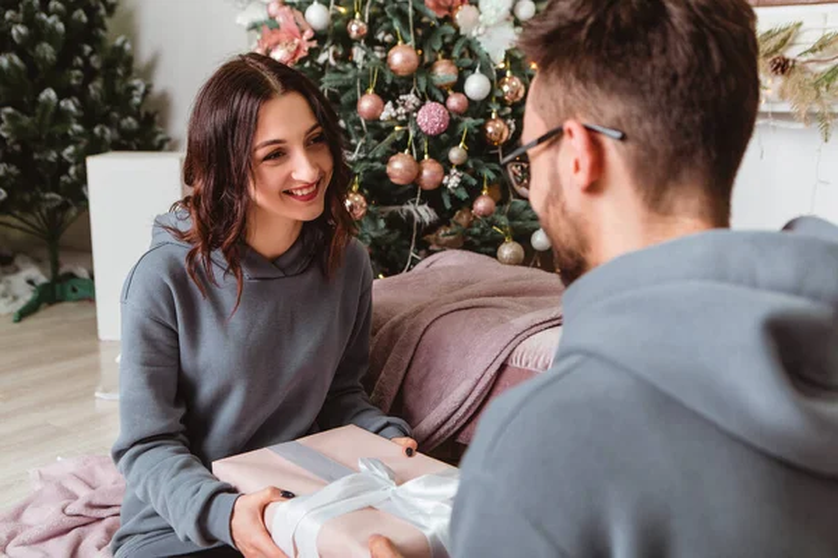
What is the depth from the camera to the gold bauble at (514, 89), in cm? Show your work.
Opposite edges: (512, 74), (512, 104)
True span across the line of sight ≈ 9.7 cm
Apparent span = 104 − 74 = 30 px
Focal length ≈ 860 px
Depth = focal length × true span ÷ apparent span = 860 × 9.7 ÷ 30 = 278.1 cm
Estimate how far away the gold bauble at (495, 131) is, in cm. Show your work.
Opposite edges: (497, 117), (497, 146)
True span across the line of sight ≈ 9.2 cm
Apparent span = 146 − 117 = 29 px
Depth = focal length × true span ÷ apparent span = 860 × 9.2 ÷ 29 = 272.8 cm
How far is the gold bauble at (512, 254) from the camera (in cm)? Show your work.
Opposite edges: (496, 252), (525, 252)
True span across the line of sight ≈ 9.6 cm
Apparent span = 525 − 496 = 29 px
Depth = focal length × true span ÷ apparent span = 860 × 9.6 ÷ 29 = 284.7 cm
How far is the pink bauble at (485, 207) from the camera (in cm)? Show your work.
Opposite edges: (472, 205), (496, 205)
True span across the line of sight ≈ 7.8 cm
Apparent span = 496 − 472 = 24 px
Depth = focal length × true span ÷ apparent span = 860 × 7.8 ÷ 24 = 279.5 cm
